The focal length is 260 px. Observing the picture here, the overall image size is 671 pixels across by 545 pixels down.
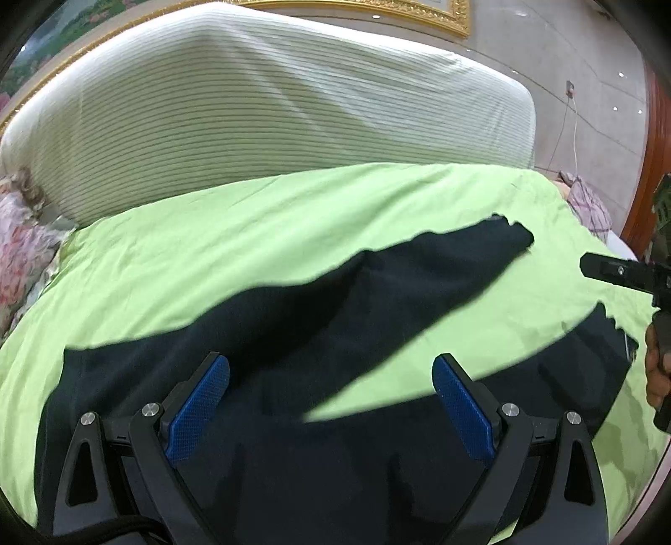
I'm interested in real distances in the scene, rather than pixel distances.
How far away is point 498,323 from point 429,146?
41.3 centimetres

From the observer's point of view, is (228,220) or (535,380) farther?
(228,220)

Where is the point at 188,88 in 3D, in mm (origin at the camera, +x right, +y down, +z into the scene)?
(-234, -316, 297)

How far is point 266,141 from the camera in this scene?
1.267 ft

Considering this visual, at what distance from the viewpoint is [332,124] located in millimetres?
386

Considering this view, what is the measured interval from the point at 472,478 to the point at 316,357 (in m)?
0.168

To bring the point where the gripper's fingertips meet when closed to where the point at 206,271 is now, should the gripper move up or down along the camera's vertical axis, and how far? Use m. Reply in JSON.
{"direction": "up", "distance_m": 0.042}

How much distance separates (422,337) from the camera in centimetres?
23.8

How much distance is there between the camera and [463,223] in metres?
0.355

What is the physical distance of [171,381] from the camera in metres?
0.153

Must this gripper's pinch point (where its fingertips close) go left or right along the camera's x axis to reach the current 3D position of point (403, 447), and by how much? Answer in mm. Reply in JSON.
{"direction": "right", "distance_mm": 52}

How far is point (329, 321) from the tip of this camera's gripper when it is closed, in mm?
120

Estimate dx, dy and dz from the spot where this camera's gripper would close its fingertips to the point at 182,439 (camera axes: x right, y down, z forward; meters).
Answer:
(-0.050, 0.020, -0.066)

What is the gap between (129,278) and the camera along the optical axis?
0.288 meters

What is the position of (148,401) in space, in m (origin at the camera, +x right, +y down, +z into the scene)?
(-0.135, 0.093, 0.142)

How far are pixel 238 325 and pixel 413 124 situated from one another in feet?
1.627

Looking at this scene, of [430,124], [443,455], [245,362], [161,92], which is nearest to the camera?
[443,455]

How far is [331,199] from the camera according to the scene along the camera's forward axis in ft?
1.237

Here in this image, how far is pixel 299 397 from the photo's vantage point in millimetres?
192

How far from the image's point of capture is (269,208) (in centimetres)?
36.8

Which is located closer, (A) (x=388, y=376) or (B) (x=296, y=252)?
(A) (x=388, y=376)

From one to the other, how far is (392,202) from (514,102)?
52.8cm

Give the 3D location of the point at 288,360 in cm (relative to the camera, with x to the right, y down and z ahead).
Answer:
(-3.6, 7.2, 21.6)

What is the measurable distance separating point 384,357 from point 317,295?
83mm

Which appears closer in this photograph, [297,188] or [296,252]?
[296,252]

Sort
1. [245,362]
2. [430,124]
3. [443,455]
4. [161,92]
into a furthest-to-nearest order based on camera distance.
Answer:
[430,124] > [161,92] > [245,362] > [443,455]

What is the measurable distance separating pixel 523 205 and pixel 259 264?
0.494 metres
